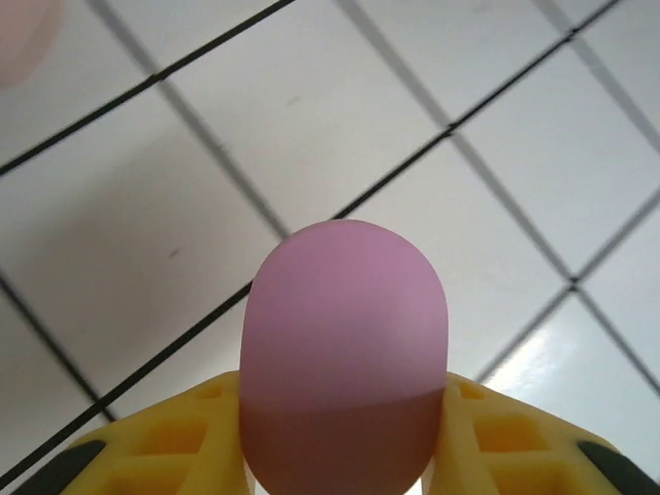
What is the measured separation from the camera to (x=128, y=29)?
0.182 m

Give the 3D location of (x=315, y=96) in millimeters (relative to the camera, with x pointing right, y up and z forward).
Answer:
(-6, 73, 194)

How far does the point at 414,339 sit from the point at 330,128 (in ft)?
0.460

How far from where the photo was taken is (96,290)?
165 millimetres

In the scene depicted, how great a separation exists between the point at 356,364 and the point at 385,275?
0.017 metres

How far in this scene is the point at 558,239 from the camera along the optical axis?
8.15 inches

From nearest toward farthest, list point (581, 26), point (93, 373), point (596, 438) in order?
point (596, 438)
point (93, 373)
point (581, 26)

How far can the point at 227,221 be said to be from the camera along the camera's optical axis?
0.178m

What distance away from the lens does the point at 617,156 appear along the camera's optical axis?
221mm

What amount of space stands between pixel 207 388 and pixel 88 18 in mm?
184

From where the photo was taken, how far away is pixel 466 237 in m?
0.198

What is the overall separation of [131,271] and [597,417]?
227 millimetres

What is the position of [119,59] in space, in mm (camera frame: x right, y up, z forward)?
(-93, 85, 180)

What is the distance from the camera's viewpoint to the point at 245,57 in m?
0.191

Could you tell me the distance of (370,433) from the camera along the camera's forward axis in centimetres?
7.4

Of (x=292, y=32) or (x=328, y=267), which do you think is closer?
(x=328, y=267)

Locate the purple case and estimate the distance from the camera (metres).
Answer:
(342, 321), 0.073 metres

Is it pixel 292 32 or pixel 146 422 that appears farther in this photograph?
pixel 292 32
